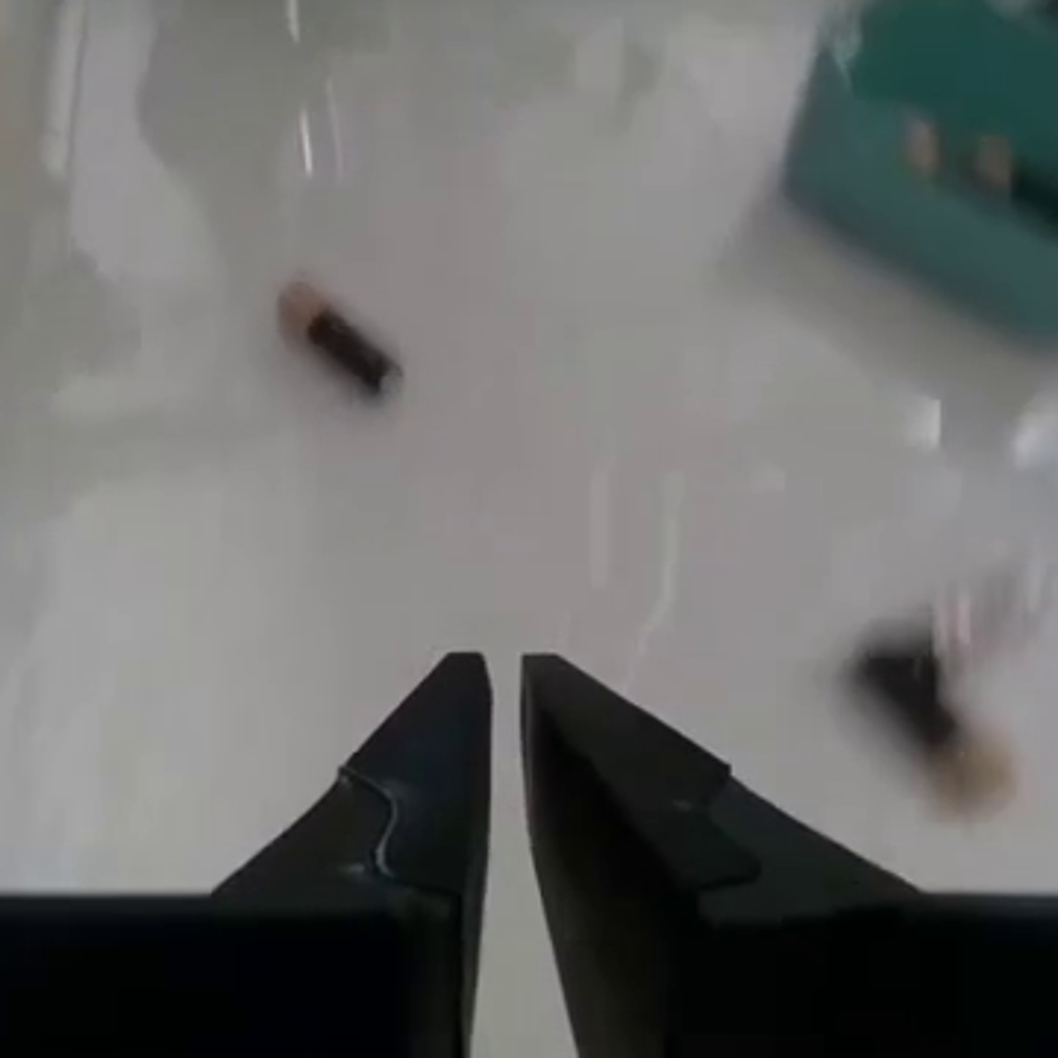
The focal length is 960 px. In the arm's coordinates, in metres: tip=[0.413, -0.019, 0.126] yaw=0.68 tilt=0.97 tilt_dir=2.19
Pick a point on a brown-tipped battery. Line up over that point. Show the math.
Brown-tipped battery: at (318, 324)
Where the gripper would land: (406, 946)
Gap right in the picture ~ -0.029 m
Gap up in the picture ~ 0.185 m
Picture right, in the arm's axes = (cos(yaw), sin(yaw)) = (cos(0.68), sin(0.68)) = (0.778, 0.629)
Picture up, in the arm's axes = (-sin(yaw), cos(yaw)) = (-0.629, 0.778)
Move = gap right * picture right + gap up * picture up = -0.029 * (0.778, 0.629) + 0.185 * (-0.629, 0.778) = (-0.139, 0.126) m
Goal = tip + move = (0.413, -0.019) + (-0.139, 0.126) = (0.274, 0.107) m
Length of the move = sqrt((-0.139)**2 + 0.126**2) = 0.188 m
Lined up already (within 0.02 m)? 0.188 >= 0.02, so no
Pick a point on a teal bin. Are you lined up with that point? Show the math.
Teal bin: at (1030, 77)
Where the gripper would land: (406, 946)
Gap right in the picture ~ 0.253 m
Gap up in the picture ~ 0.329 m
Picture right, in the arm's axes = (cos(yaw), sin(yaw)) = (cos(0.68), sin(0.68)) = (0.778, 0.629)
Picture up, in the arm's axes = (-sin(yaw), cos(yaw)) = (-0.629, 0.778)
Move = gap right * picture right + gap up * picture up = 0.253 * (0.778, 0.629) + 0.329 * (-0.629, 0.778) = (-0.010, 0.415) m
Goal = tip + move = (0.413, -0.019) + (-0.010, 0.415) = (0.403, 0.396) m
Length of the move = sqrt((-0.010)**2 + 0.415**2) = 0.415 m
Lined up (within 0.02 m)? 0.415 >= 0.02, so no
